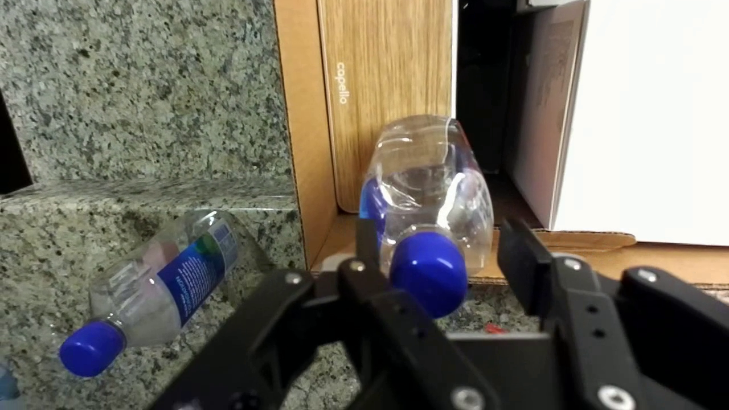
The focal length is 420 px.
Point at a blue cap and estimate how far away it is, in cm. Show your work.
Pixel: (429, 272)
Edge pixels: (399, 244), (464, 298)
Size in pixels = sqrt((464 - 399)^2 + (298 - 244)^2) = 85 px
Actual size: about 3.3 cm
Depth = focal length * actual size / size in pixels = 420 * 3.3 / 85 = 16.3 cm
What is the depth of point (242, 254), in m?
0.435
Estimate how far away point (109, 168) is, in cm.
54.7
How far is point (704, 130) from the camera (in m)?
0.241
